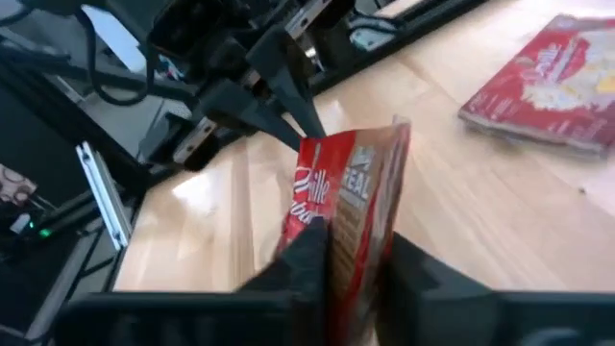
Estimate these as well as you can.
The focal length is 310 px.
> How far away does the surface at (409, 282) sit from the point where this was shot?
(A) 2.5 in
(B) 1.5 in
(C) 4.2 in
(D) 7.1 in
(A)
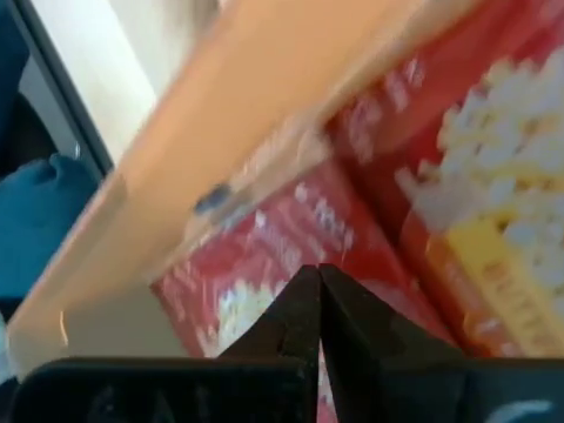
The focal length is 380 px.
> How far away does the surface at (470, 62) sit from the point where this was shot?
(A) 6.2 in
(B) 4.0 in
(B)
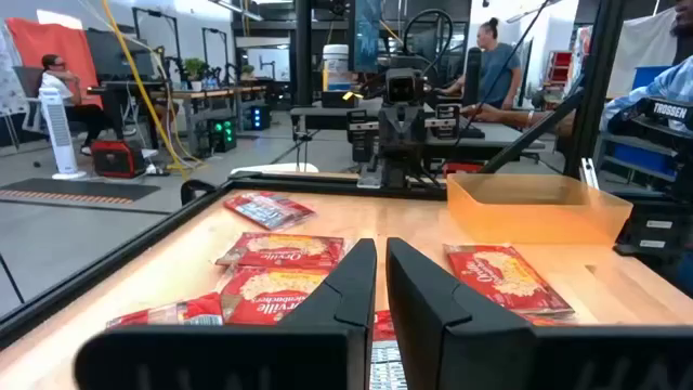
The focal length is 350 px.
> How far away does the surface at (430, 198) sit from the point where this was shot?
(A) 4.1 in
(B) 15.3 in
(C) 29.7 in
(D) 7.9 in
(C)
